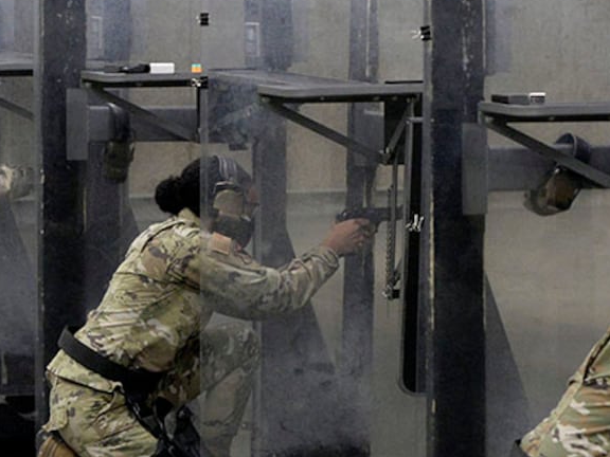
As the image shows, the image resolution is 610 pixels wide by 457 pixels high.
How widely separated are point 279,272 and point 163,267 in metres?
0.40

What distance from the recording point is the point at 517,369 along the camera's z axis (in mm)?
6568

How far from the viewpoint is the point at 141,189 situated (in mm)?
8308

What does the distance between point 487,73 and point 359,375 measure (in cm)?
147

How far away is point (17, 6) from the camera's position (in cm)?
875

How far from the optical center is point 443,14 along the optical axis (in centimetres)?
618

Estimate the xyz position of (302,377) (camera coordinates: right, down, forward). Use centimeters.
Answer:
(-1, 46, 736)

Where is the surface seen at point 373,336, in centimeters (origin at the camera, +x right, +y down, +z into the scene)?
(21, 33, 725)

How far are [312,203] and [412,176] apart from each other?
462 mm

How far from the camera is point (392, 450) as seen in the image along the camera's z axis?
7468mm

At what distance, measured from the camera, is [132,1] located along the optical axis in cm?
813

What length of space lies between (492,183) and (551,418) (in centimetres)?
84

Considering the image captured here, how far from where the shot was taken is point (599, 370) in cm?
562

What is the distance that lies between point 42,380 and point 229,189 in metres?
1.40

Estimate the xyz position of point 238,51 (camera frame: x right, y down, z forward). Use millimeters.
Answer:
(-200, -535, 7131)

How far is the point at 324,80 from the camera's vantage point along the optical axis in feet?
23.1

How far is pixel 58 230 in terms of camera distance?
827 cm

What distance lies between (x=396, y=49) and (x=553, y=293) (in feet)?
3.02
